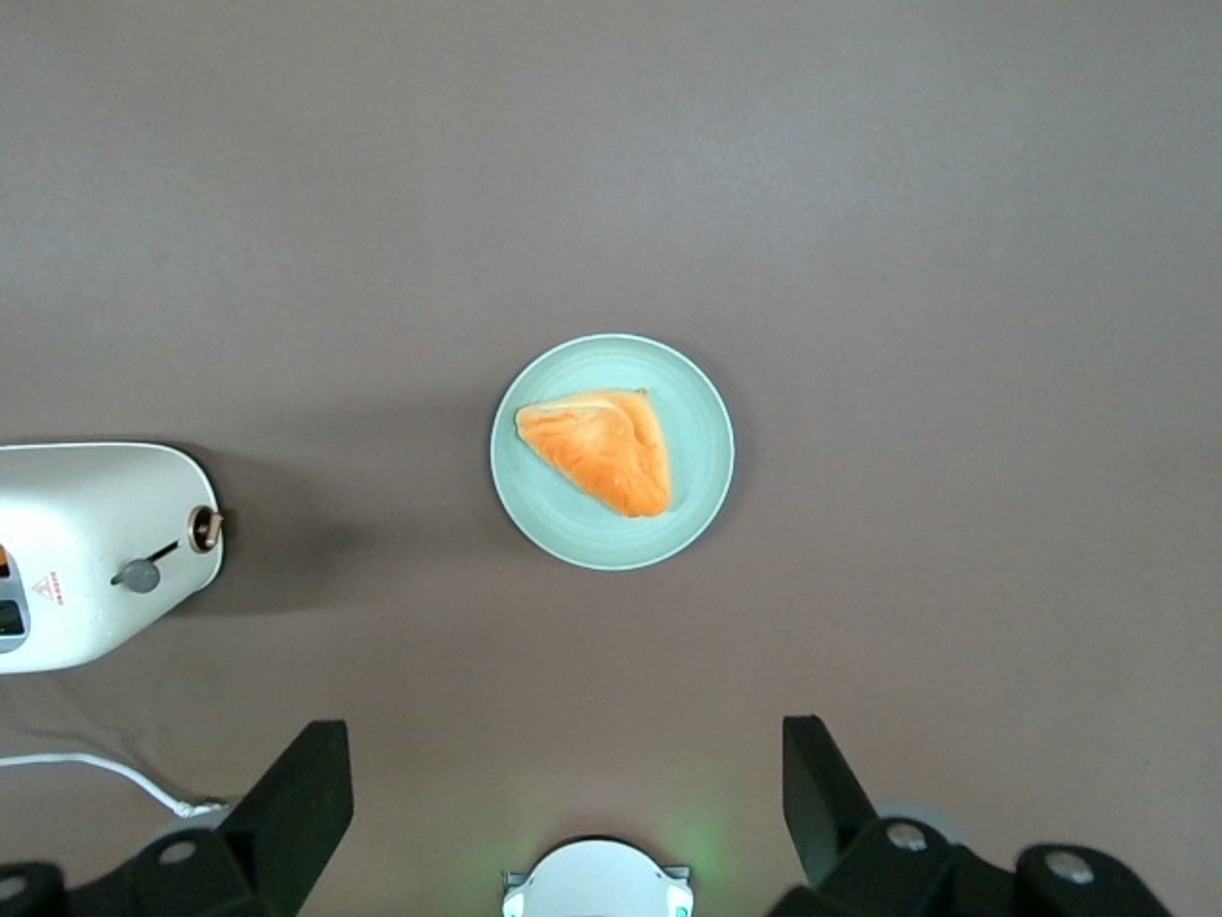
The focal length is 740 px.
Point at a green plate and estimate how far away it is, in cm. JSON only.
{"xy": [558, 516], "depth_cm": 62.7}
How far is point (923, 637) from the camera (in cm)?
67.0
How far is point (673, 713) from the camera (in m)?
0.687
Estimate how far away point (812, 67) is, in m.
0.552
